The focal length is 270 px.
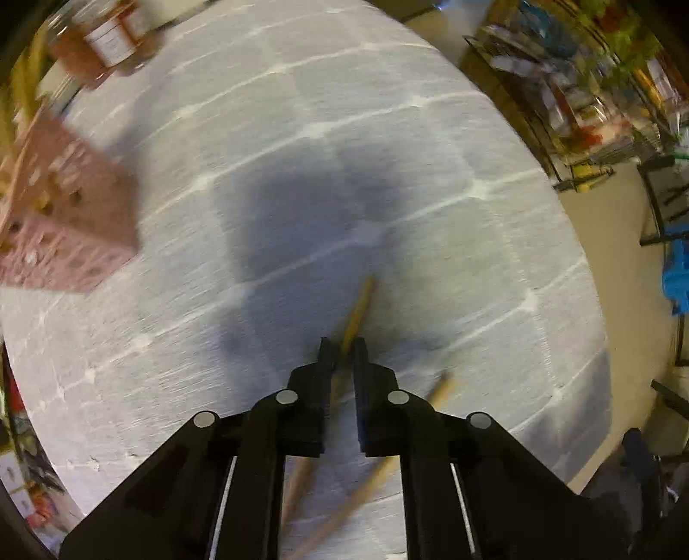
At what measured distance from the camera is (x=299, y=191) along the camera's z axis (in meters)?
0.13

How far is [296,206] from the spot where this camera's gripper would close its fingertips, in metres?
0.08

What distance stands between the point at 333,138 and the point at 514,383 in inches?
6.87

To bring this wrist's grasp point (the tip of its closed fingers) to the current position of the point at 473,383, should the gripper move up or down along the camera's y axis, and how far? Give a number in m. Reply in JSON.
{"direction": "down", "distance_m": 0.019}

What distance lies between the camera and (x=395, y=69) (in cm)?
14.1

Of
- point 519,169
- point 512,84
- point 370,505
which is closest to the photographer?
point 370,505

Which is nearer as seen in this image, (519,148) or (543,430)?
(543,430)

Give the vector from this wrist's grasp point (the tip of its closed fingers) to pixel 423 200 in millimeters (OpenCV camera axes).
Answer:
(43, -78, 2)

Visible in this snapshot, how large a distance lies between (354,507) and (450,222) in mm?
172

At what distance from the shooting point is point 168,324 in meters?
0.12

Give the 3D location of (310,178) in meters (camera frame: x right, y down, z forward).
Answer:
(-0.018, -0.054, 0.133)

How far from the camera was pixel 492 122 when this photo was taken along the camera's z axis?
0.14 m

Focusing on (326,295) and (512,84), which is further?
(512,84)

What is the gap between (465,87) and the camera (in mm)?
142

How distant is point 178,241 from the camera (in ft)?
0.42

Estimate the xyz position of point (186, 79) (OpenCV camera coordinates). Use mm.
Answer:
(-128, -164, 138)

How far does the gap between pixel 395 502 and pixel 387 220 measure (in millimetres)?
162

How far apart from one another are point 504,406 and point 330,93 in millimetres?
218

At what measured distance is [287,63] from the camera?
140 millimetres

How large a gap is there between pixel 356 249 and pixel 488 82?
42.4 cm

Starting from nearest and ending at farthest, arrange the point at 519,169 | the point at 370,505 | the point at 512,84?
the point at 370,505 < the point at 519,169 < the point at 512,84

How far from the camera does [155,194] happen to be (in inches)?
5.13

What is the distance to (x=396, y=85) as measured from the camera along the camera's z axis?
14.0 centimetres

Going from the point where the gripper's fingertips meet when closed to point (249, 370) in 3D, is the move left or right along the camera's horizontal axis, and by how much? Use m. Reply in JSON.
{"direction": "left", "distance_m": 0.047}

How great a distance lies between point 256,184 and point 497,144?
15.4cm

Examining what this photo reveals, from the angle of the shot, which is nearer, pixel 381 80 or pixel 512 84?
pixel 381 80

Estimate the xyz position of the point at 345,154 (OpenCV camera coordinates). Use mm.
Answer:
(0, -70, 134)
